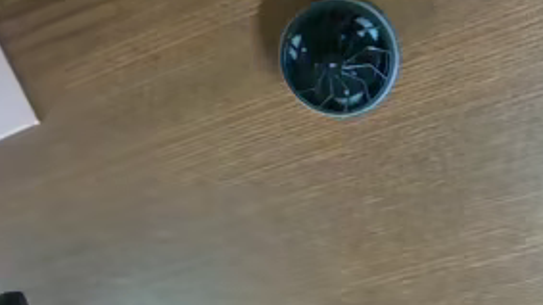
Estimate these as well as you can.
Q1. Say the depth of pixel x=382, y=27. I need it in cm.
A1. 25.9 cm

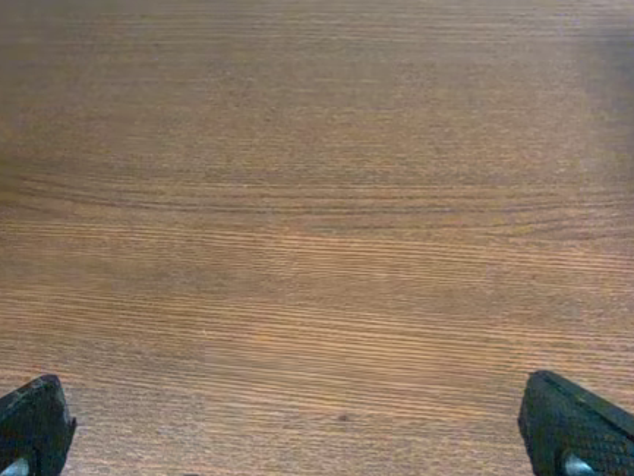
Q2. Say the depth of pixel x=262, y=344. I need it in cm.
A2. 24.7 cm

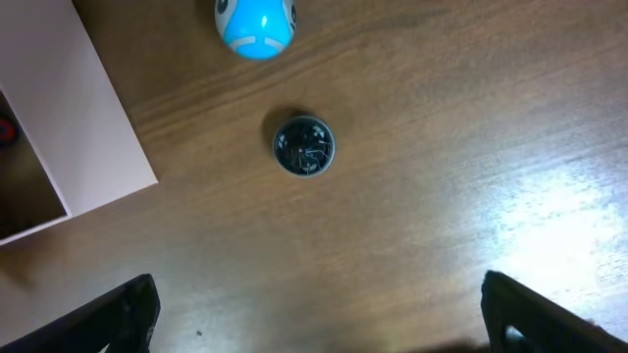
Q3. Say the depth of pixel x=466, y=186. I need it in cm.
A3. 28.2 cm

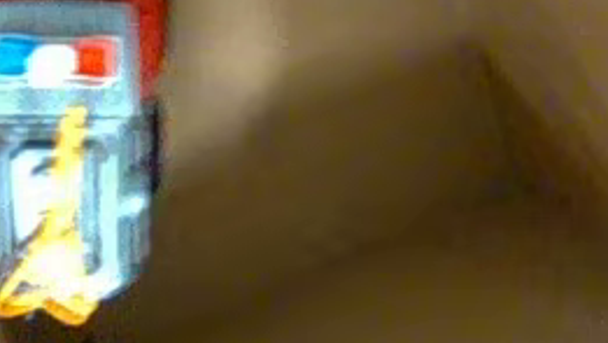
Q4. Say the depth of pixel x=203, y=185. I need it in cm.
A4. 26.9 cm

